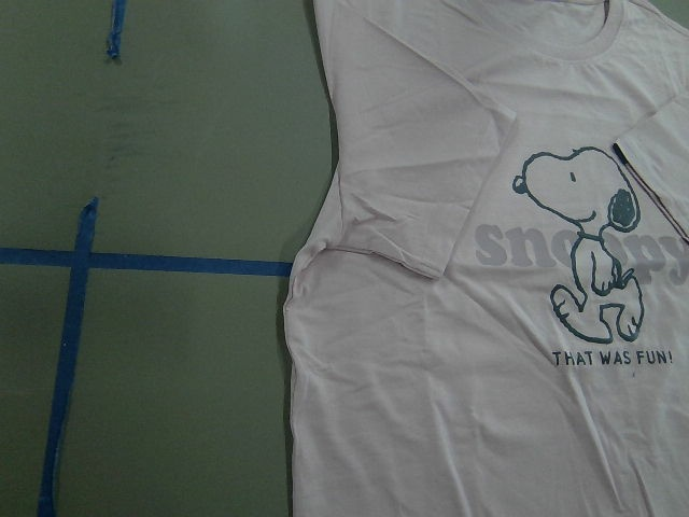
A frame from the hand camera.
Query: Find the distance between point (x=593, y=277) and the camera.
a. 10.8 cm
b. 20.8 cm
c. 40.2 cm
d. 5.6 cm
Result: c
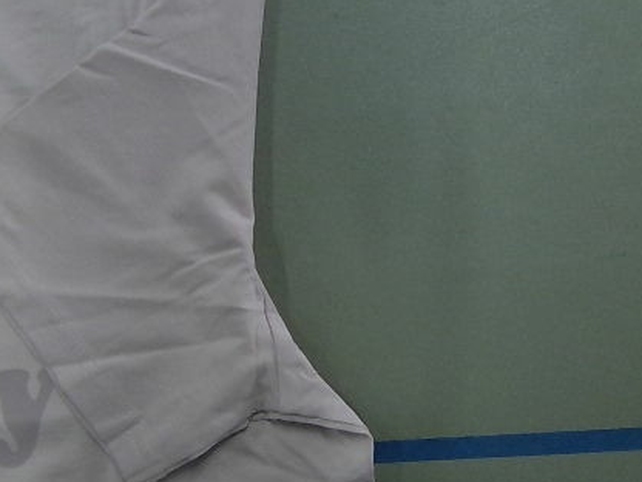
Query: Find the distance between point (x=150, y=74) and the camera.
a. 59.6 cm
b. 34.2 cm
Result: b
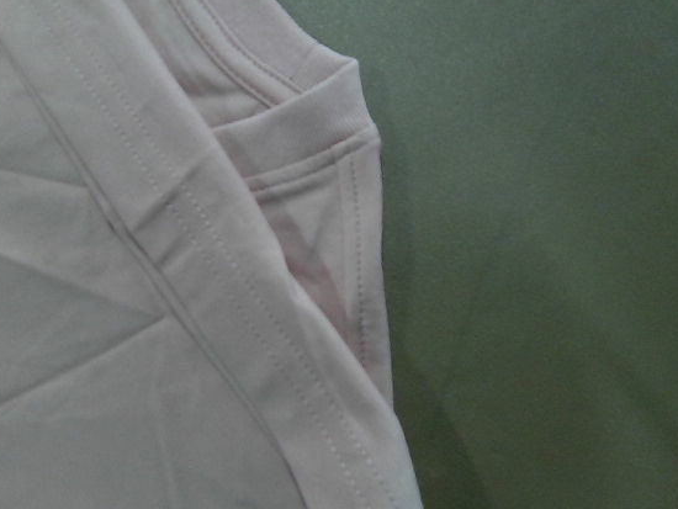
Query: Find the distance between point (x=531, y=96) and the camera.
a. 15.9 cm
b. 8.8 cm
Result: a
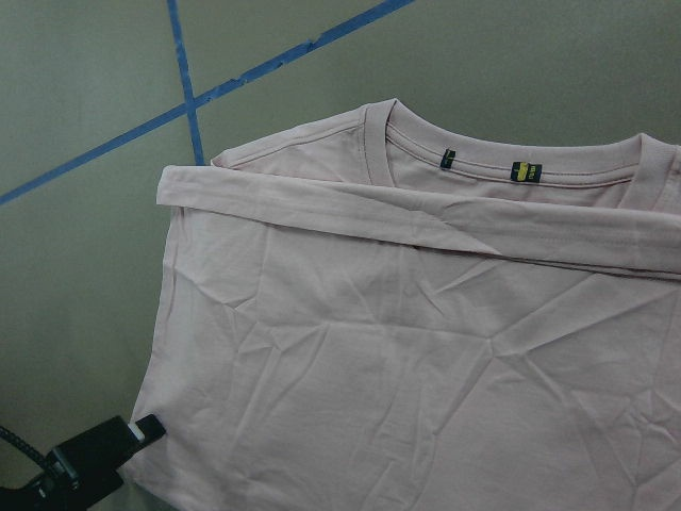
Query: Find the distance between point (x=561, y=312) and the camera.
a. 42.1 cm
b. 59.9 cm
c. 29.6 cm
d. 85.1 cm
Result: c
